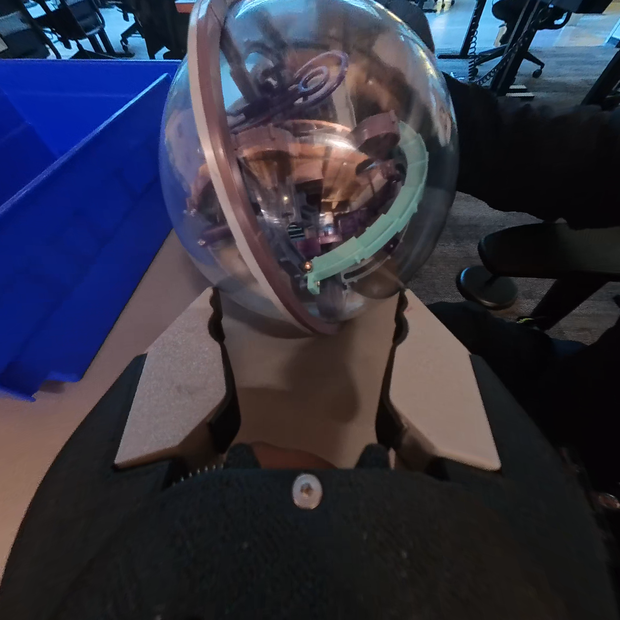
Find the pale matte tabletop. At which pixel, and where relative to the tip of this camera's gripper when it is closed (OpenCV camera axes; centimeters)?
(43, 436), offset (-16.5, 9.3, 0.9)

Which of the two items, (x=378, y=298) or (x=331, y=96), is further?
(x=378, y=298)

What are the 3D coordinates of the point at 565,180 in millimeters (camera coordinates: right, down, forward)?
(252, -127, 256)

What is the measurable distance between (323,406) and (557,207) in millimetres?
324

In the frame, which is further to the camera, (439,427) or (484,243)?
(484,243)

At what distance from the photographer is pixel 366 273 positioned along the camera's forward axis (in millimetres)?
103

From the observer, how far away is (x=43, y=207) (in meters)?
0.139

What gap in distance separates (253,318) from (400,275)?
0.417 ft

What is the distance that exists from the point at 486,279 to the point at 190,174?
1.347 metres

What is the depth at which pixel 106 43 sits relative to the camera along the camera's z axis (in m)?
3.000

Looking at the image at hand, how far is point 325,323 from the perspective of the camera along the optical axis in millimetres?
115

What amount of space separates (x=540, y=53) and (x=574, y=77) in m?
0.771

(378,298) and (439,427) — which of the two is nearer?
(439,427)

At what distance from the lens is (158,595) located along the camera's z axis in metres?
0.038

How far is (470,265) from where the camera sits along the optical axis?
4.067ft

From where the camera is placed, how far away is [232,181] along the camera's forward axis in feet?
0.246

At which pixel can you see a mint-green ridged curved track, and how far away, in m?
(376, 228), 0.096 m

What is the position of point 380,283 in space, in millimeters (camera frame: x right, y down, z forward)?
(30, -11, 110)

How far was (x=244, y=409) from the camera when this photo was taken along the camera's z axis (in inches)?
6.61
